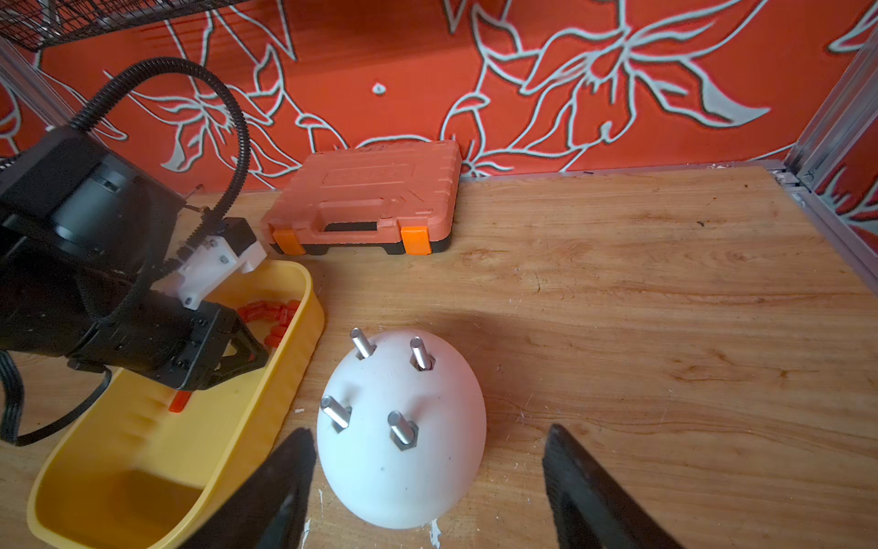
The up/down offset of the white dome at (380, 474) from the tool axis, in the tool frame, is 8 cm down.
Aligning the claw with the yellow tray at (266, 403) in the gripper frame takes 14 cm to the left and 13 cm down.
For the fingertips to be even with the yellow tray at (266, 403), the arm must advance 13 cm.
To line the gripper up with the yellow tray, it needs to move 14 cm to the left.
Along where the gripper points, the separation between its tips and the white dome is 4 cm.
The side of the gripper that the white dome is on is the left.
